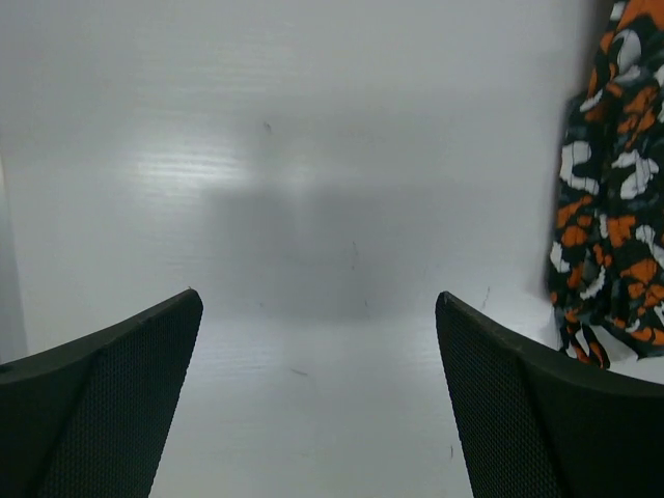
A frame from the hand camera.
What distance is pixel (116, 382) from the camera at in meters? about 0.093m
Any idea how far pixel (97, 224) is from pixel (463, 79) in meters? about 0.255m
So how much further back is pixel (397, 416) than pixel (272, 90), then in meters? about 0.058m
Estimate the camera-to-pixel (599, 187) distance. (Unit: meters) about 0.283m
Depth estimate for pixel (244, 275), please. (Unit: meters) about 0.275m
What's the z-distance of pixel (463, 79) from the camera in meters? about 0.271m
